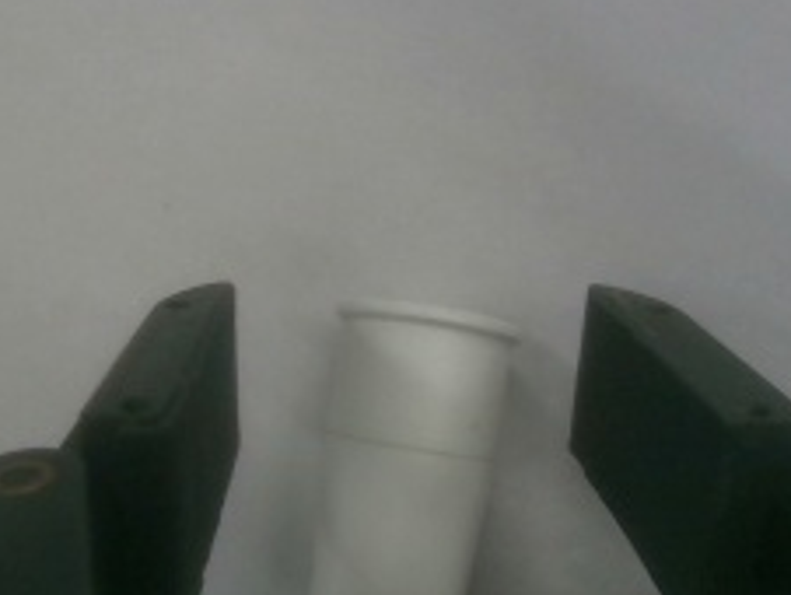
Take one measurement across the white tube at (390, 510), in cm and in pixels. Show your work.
True size: about 2.1 cm
Endpoints: (323, 499), (481, 527)
Size in the image = sqrt((481 - 323)^2 + (527 - 499)^2) = 160 px
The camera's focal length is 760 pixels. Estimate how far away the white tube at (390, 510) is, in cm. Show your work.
Distance from the camera = focal length * true size / size in the image = 760 * 2.1 / 160 = 10.0 cm
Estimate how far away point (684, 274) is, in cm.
12.4
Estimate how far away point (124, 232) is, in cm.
13.4
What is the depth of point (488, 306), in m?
0.126
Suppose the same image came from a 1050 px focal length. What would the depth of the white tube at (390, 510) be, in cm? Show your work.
Distance from the camera = focal length * true size / size in the image = 1050 * 2.1 / 160 = 13.8 cm
